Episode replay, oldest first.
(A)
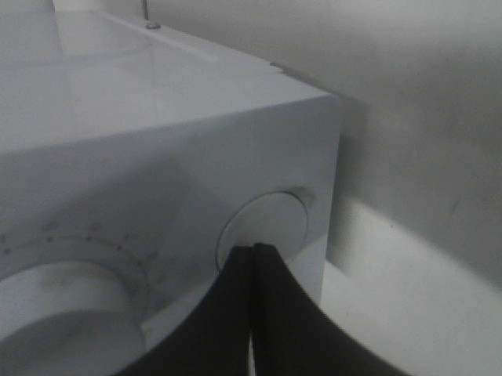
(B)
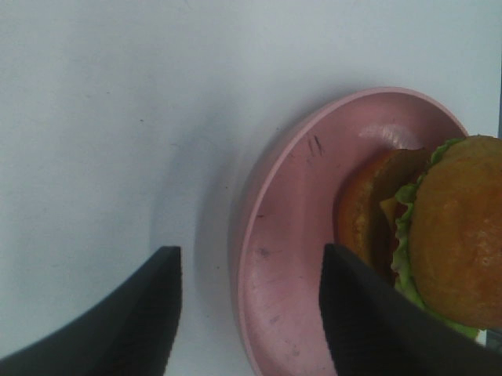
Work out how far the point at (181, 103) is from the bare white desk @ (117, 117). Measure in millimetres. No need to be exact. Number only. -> 27
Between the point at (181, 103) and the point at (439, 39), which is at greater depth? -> point at (439, 39)
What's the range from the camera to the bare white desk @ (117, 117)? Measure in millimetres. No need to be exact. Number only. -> 159
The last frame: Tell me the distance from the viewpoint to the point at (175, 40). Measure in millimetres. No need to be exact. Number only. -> 168
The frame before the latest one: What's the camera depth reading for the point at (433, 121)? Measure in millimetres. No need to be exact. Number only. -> 104
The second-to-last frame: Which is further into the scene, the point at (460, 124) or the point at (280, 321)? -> point at (460, 124)
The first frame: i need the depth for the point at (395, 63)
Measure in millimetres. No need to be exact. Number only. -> 110
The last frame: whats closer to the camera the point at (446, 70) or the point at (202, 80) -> point at (202, 80)
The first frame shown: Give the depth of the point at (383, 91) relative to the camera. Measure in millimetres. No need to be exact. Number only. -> 116
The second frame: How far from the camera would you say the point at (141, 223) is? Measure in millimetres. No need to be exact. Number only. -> 166
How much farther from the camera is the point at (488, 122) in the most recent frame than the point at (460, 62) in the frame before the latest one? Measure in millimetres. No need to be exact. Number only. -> 170
